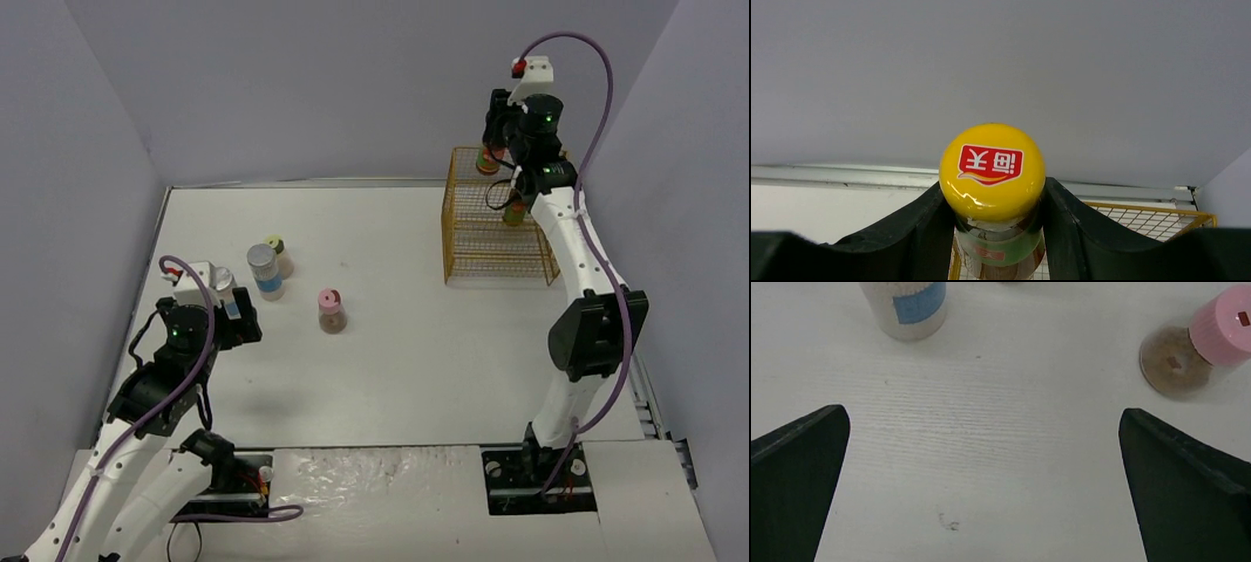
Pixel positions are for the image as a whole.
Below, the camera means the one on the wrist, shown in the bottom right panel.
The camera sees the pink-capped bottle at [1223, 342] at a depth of 28.3 cm.
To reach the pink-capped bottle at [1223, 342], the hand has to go right.
